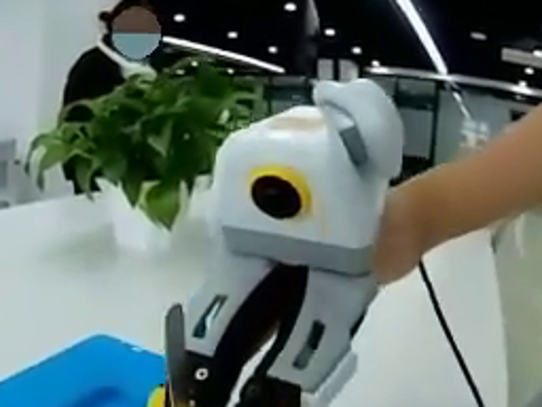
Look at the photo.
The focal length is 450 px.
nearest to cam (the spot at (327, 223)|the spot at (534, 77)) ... spot at (327, 223)
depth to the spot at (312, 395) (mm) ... 166
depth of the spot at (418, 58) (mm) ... 5671
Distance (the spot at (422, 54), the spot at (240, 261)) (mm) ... 6157
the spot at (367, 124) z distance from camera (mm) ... 192
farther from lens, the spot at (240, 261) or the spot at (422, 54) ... spot at (422, 54)
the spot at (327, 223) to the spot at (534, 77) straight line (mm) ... 6538
